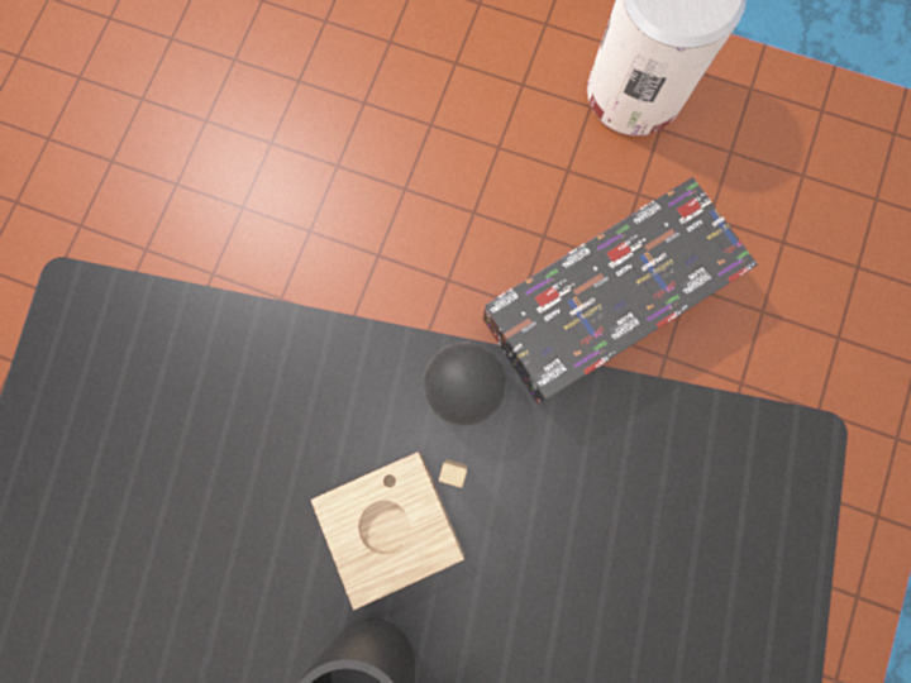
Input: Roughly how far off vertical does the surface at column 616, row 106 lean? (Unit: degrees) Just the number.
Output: 0
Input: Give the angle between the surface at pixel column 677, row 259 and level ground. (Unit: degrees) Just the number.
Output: 0
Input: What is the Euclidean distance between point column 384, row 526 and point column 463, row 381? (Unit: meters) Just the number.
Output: 0.12
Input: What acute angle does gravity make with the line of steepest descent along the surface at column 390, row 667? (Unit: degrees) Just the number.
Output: 2
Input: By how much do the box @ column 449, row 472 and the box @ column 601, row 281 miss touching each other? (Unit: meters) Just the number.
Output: 0.07
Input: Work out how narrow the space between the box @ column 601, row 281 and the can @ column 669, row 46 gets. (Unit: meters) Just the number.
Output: 0.06
